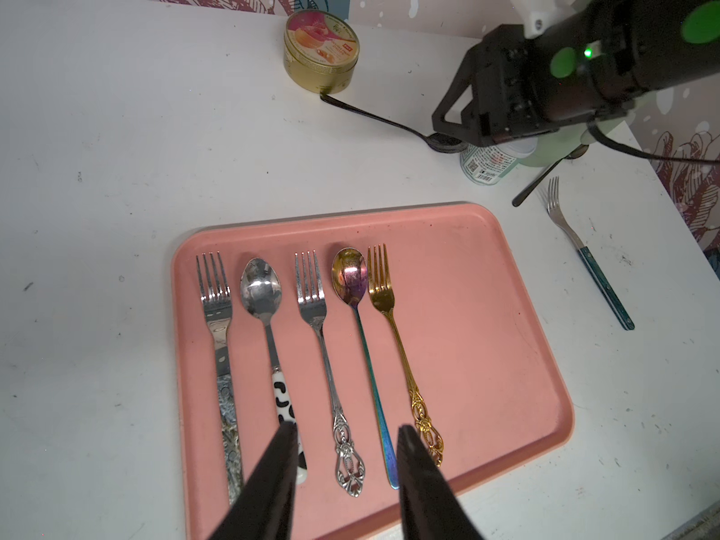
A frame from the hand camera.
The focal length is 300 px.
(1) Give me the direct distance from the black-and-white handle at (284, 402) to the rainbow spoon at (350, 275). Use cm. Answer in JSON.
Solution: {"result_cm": 12}
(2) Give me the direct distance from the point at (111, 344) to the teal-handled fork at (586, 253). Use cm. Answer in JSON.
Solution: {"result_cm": 56}
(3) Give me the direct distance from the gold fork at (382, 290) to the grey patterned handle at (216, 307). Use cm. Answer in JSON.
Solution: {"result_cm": 17}
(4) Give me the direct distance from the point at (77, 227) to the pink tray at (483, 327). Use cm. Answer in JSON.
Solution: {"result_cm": 42}
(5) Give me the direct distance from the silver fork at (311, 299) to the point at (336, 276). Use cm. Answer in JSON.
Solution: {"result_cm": 3}
